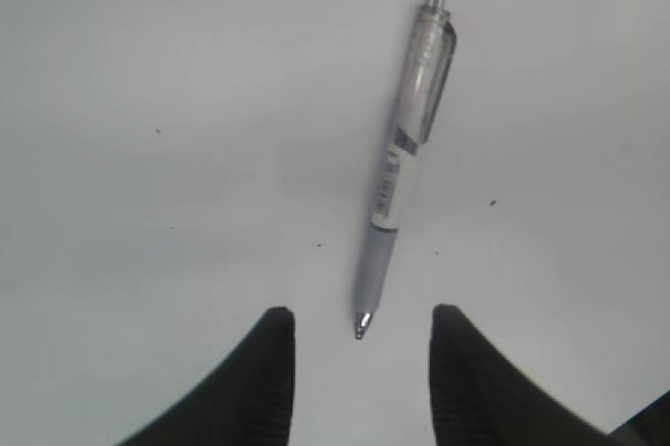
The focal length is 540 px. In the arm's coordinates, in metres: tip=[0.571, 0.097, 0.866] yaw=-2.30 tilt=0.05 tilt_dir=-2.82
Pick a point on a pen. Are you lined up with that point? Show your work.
Pen: pixel (402, 172)
Going straight down, the gripper lands at: (350, 186)
Error right in the image: about 0.020 m
Error up in the image: about 0.010 m
Image right, in the arm's axes = (cos(yaw), sin(yaw)) = (cos(-2.30), sin(-2.30)) = (-0.666, -0.746)
Image up, in the arm's axes = (-sin(yaw), cos(yaw)) = (0.746, -0.666)
Move = error right * image right + error up * image up = 0.020 * (-0.666, -0.746) + 0.010 * (0.746, -0.666) = (-0.006, -0.022) m
New position = tip + move = (0.571, 0.097) + (-0.006, -0.022) = (0.565, 0.075) m
Length of the move = sqrt((-0.006)^2 + (-0.022)^2) = 0.023 m
Lined up (within 0.02 m)? 0.023 >= 0.02, so no
